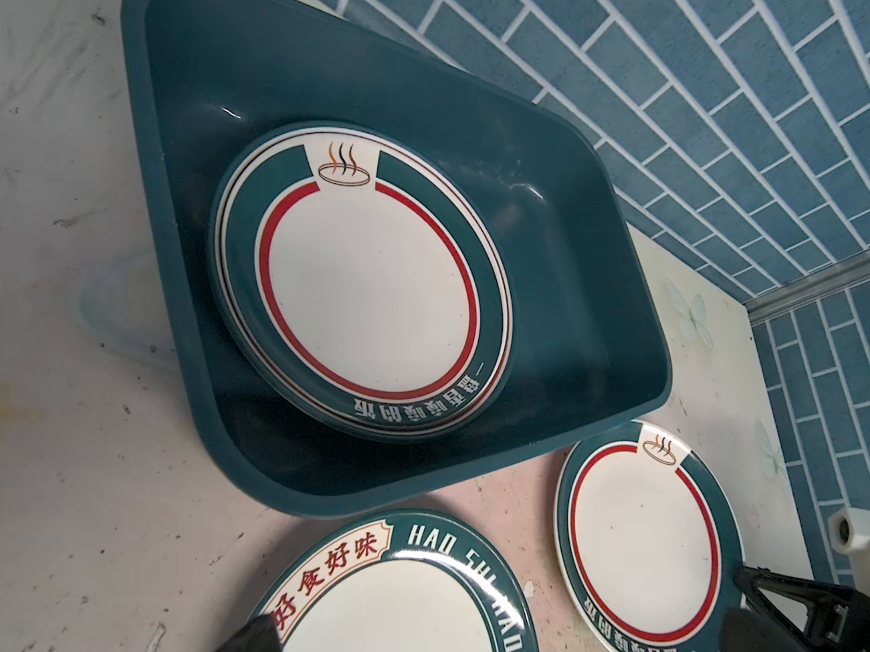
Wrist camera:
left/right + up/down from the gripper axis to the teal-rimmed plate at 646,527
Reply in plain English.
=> In the gripper's own frame, pointing the fingers straight at the teal-rimmed plate at 646,527 calls for a shift of 127 millimetres right and 188 millimetres down.
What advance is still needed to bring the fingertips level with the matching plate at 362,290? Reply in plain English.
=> That'd be 213 millimetres.
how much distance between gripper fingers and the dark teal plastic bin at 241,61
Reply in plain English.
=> 296 millimetres, roughly.
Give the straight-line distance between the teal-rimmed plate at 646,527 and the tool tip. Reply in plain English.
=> Approximately 313 millimetres.
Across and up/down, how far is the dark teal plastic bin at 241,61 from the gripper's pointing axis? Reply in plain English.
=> It's 138 millimetres left and 119 millimetres up in the gripper's frame.
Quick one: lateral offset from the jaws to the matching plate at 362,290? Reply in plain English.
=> 83 millimetres left or so.
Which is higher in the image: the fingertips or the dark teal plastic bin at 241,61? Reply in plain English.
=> The dark teal plastic bin at 241,61 is higher in the image.
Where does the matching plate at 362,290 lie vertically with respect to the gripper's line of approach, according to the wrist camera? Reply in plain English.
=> Looks like 3 millimetres up.
